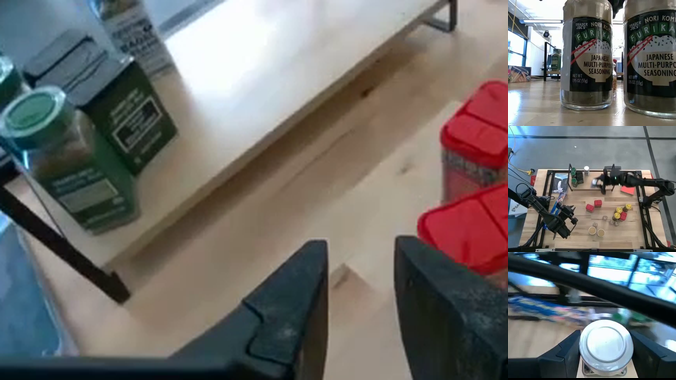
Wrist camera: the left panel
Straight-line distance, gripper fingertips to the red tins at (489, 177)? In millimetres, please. 228
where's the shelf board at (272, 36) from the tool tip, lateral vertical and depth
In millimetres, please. 47 left, 12 up and 411 forward
